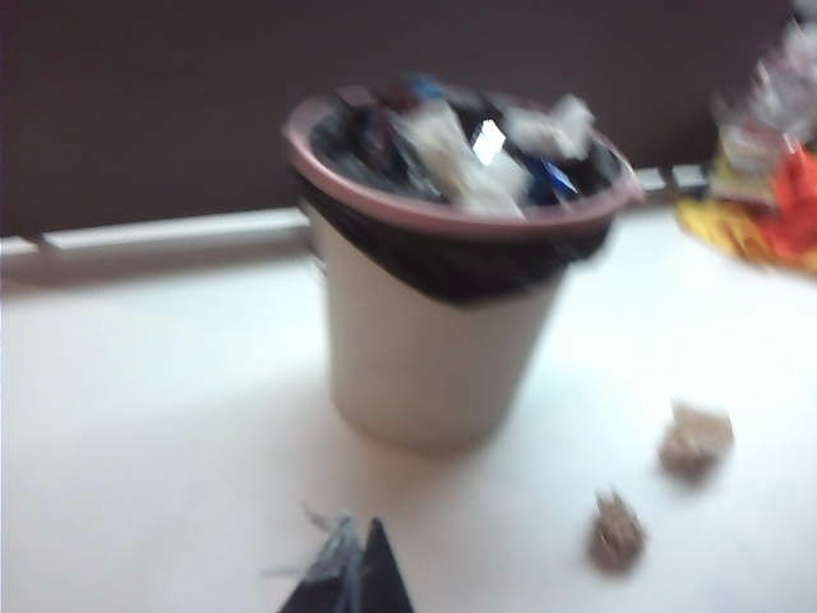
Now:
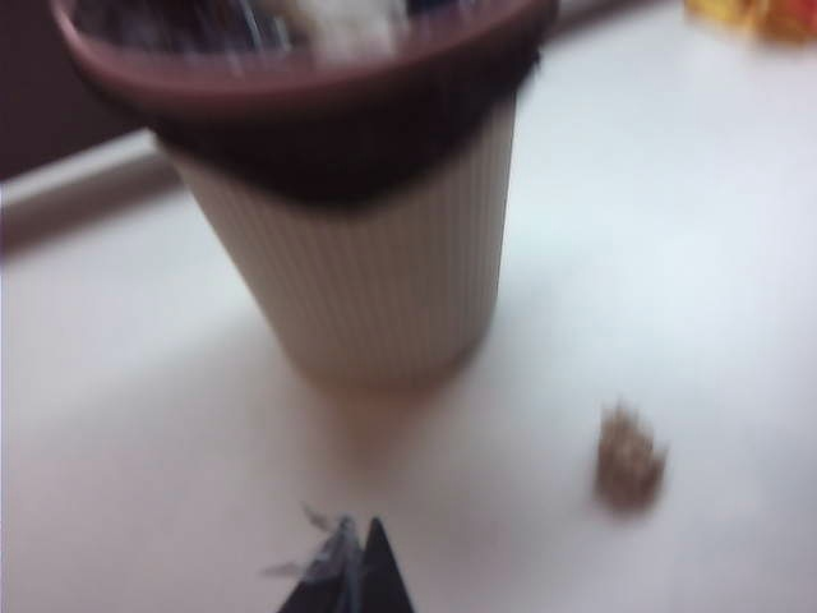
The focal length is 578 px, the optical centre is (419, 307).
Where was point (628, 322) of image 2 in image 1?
[623, 433]
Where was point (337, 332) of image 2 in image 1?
[404, 389]
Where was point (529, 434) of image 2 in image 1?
[538, 507]
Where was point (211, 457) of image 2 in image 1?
[265, 478]
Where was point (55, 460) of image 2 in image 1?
[123, 457]
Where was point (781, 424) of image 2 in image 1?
[740, 535]
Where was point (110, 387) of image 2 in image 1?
[179, 404]
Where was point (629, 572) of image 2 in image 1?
out of view
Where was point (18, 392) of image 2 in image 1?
[93, 393]
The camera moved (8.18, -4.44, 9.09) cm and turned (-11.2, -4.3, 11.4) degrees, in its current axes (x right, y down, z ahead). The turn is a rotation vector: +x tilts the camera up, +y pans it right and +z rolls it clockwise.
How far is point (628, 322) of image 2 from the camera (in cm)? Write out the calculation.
Match in image 1: (623, 433)
Lens distortion: small
Corrected for the turn = (623, 433) rotated by (11.2, 4.3, -11.4) degrees = (679, 273)
Shift in x = 679 - 628 = 51 px
Pixels from centre = 679 - 419 = 260 px
Depth = (focal length · move right - pixels from centre · move ahead) / shift = (578 · 8.18 - 260 · 9.09) / 51 = (4728.04 - 2363.4) / 51 = 2364.64 / 51 = 46.4 cm
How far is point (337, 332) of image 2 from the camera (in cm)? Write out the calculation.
Match in image 1: (404, 389)
Lens distortion: small
Corrected for the turn = (404, 389) rotated by (11.2, 4.3, -11.4) degrees = (452, 273)
Shift in x = 452 - 337 = 115 px
Pixels from centre = 452 - 419 = 33 px
Depth = (focal length · move right - pixels from centre · move ahead) / shift = (578 · 8.18 - 33 · 9.09) / 115 = (4728.04 - 299.97) / 115 = 4428.07 / 115 = 38.5 cm
